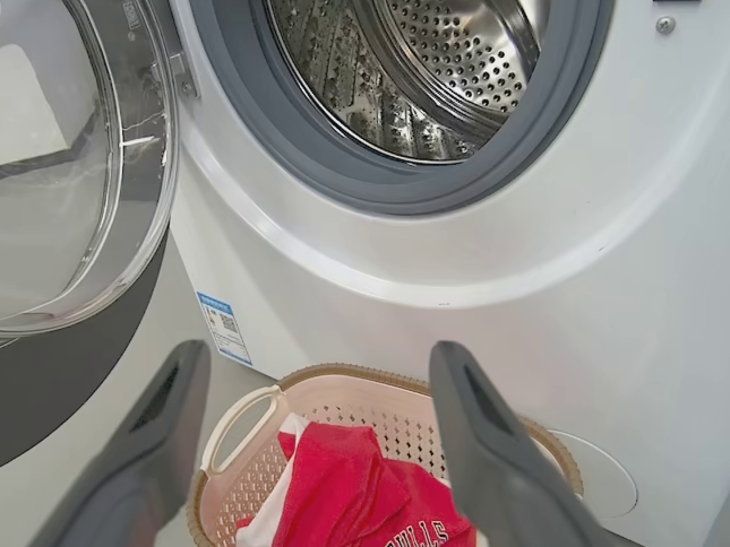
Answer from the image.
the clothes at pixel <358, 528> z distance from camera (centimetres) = 39.4
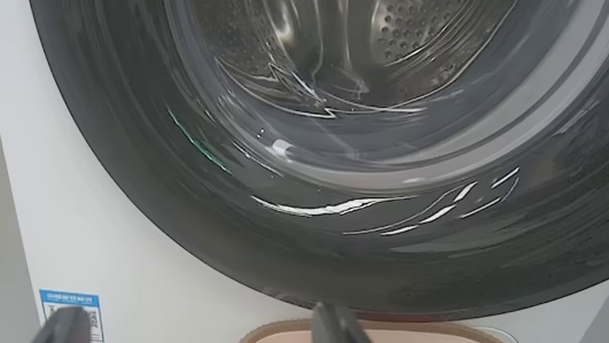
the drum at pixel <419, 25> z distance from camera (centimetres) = 49.2
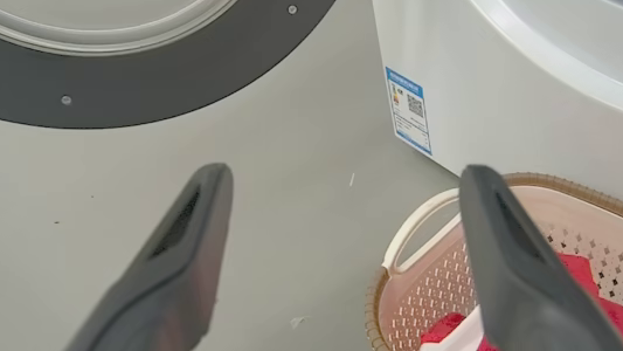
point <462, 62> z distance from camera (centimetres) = 54.6
